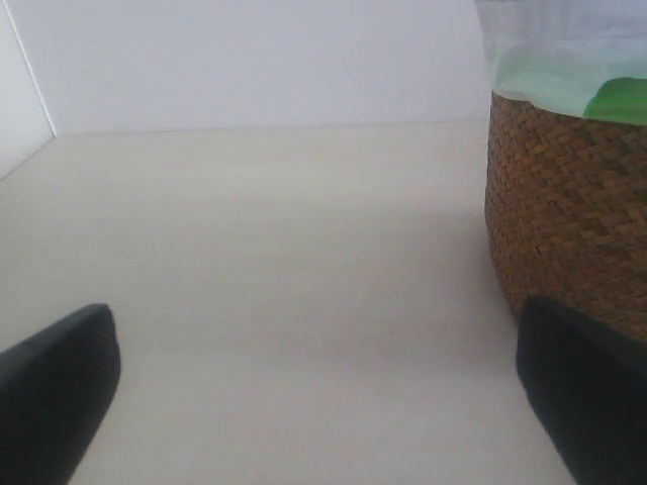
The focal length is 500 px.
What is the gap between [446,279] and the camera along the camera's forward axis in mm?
403

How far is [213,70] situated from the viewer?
65.7 centimetres

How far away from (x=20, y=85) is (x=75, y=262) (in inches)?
13.37

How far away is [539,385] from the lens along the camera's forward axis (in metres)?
0.11

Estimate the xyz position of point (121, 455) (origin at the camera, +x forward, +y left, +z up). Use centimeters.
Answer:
(29.4, 11.7, -13.8)

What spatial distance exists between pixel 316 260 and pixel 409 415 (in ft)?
0.55

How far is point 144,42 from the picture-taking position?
641 mm

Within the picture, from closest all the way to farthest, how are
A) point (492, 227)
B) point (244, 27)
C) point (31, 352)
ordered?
1. point (31, 352)
2. point (492, 227)
3. point (244, 27)

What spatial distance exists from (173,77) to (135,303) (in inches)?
14.62

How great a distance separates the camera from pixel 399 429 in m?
0.29

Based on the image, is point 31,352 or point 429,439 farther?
point 429,439

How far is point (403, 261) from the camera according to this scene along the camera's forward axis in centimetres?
42.8

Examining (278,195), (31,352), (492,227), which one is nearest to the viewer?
(31,352)

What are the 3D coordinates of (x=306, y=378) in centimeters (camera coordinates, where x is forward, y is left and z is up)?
(33.0, 1.0, -10.5)

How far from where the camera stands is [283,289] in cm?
40.8

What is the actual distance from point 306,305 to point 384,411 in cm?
11.1

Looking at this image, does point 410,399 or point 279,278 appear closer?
point 410,399

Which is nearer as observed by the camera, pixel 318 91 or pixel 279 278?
pixel 279 278

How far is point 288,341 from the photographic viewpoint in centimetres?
36.0

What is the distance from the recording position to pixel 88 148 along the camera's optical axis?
0.69 meters

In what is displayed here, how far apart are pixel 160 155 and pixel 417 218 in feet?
1.16

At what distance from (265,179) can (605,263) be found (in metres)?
0.38

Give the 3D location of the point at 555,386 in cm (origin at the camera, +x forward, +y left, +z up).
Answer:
(10.4, -4.8, -3.4)
